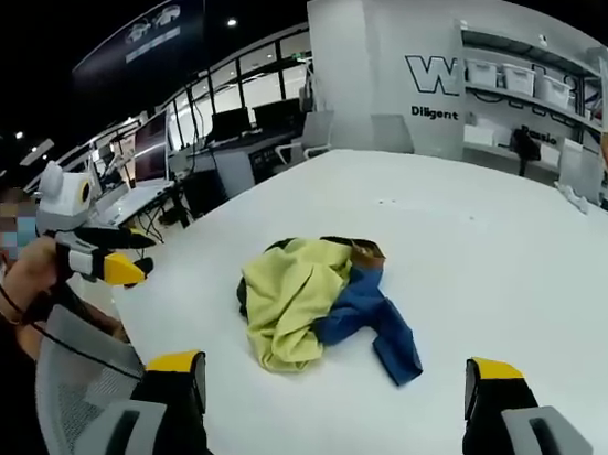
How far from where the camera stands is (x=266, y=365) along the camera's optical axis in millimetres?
238

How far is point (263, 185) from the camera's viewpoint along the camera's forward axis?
0.838 metres

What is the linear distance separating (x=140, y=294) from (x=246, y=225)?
0.312m

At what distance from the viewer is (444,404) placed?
0.497 ft

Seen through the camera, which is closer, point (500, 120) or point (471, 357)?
point (471, 357)

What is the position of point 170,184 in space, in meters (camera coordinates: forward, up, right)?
(0.635, 0.142, -0.419)

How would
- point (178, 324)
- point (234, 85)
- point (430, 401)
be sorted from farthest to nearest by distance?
point (234, 85)
point (178, 324)
point (430, 401)

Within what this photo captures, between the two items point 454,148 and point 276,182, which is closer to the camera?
point 276,182

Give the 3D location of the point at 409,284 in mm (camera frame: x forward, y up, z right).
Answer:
(315, -84, 158)

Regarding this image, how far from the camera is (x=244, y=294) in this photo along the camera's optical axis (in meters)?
0.314

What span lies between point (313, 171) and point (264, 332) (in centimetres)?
74.4

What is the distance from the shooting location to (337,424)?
0.165 meters

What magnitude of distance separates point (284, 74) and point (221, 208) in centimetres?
351.8

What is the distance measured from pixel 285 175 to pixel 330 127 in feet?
4.750

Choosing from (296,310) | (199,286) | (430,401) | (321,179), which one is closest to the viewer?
(430,401)

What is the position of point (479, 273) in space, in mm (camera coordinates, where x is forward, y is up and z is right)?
(296, -70, 286)

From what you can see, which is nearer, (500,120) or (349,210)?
(349,210)

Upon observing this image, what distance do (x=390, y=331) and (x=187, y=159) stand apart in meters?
3.293

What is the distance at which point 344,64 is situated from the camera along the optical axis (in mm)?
2102

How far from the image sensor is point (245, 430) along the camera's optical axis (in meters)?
0.168

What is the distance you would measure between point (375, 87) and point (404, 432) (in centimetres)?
279.8

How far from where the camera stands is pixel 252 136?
2.668 meters

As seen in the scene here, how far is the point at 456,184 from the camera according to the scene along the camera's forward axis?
2.063 ft
